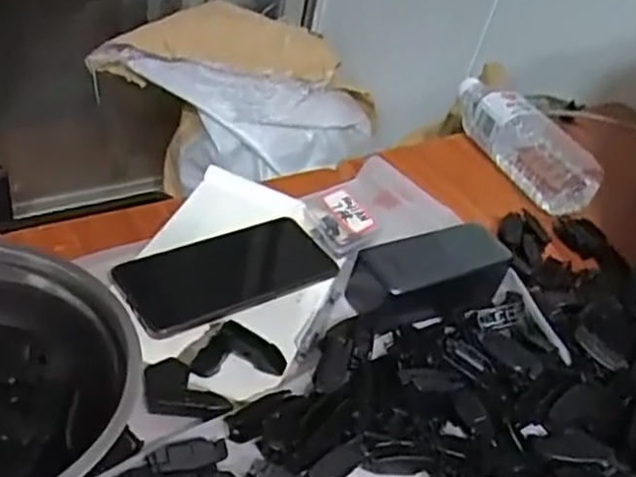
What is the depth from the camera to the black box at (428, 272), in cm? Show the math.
Opposite edges: (346, 297), (511, 256)
Real size across the view ≈ 13.7 cm
Size in the image = sqrt((511 - 346)^2 + (297 - 256)^2) = 170 px
Focal length ≈ 690 px
Depth = focal length * real size / size in the image = 690 * 13.7 / 170 = 55.6 cm
